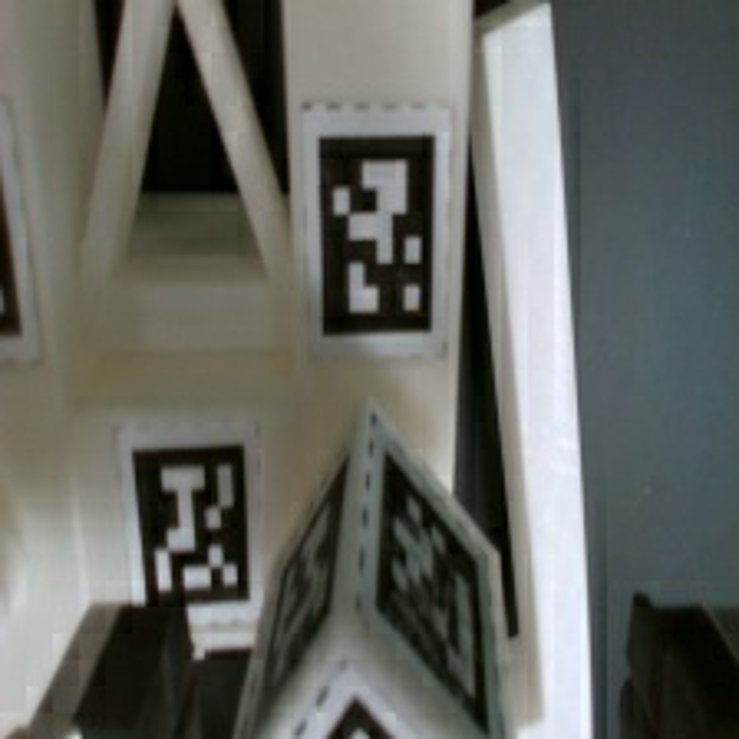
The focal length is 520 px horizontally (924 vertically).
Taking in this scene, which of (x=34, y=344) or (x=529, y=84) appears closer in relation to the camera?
(x=34, y=344)

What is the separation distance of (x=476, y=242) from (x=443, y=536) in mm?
119

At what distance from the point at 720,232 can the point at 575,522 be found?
89mm

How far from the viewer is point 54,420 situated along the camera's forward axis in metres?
0.102

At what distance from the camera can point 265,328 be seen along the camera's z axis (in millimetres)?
110

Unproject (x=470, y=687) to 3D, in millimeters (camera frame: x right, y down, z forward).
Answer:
(14, 27, 78)

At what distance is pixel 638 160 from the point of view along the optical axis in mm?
197

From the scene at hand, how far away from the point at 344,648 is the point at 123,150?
0.072 metres

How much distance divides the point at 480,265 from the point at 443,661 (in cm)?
13.5

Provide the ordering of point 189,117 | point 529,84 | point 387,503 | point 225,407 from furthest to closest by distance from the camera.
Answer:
point 189,117 → point 529,84 → point 225,407 → point 387,503

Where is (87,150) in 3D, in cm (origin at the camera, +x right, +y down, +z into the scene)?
(-6.0, -2.5, 10.9)

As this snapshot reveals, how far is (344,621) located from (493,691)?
26mm

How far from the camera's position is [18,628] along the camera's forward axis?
0.111 m

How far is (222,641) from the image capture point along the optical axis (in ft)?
0.381

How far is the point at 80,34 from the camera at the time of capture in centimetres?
10.7

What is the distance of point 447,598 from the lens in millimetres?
84

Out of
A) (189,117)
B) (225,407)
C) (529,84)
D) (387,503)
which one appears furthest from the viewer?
(189,117)

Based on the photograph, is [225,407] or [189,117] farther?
[189,117]

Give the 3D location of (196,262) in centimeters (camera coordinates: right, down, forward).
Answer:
(-3.8, -1.2, 11.2)

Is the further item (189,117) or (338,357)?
(189,117)

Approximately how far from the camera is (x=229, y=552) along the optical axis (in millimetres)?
112

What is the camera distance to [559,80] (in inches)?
7.38

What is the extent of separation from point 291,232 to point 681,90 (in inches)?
6.31
